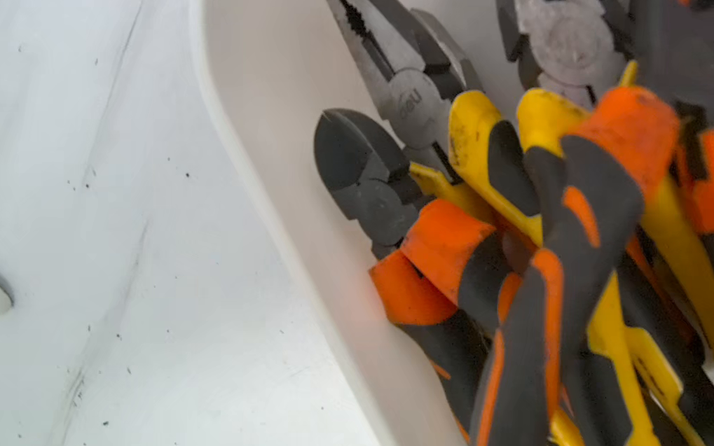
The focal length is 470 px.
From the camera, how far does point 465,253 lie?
0.369 ft

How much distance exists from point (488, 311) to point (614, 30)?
0.068m

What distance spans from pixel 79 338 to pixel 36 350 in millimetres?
42

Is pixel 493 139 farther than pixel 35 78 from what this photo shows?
No

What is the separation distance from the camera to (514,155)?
4.49 inches

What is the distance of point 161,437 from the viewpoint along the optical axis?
28.4cm

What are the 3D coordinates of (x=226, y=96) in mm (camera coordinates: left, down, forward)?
(32, -32, 143)

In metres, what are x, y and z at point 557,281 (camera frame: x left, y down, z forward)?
(-0.032, 0.009, 0.069)

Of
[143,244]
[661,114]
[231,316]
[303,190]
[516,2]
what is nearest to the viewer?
[661,114]

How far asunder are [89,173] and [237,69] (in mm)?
172

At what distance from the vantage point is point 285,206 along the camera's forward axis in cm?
13.8

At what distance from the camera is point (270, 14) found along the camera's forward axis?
5.86 inches

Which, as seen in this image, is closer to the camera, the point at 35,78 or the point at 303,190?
the point at 303,190

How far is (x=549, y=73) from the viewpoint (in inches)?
3.77

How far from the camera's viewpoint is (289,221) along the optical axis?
136mm

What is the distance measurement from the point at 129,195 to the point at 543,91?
22.8 cm

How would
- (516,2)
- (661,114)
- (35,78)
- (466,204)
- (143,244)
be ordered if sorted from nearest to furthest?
(661,114) → (516,2) → (466,204) → (143,244) → (35,78)

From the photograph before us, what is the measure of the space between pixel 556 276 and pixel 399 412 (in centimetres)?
7.2

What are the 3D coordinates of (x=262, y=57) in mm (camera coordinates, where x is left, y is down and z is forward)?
(25, -44, 148)

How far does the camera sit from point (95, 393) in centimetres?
31.0

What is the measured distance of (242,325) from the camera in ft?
0.791

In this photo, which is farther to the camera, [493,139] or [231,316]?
[231,316]

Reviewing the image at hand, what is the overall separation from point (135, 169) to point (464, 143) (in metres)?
0.196
